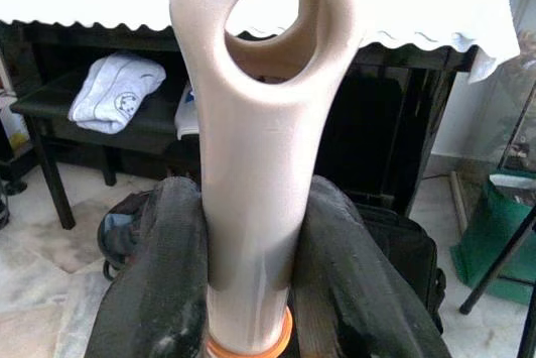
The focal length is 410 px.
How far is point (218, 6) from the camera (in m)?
0.058
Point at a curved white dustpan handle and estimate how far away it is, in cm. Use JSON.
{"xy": [261, 130], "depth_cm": 6.4}
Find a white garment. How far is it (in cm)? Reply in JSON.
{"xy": [123, 78], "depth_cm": 96.5}
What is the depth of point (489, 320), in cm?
97.7
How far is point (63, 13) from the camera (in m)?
0.912
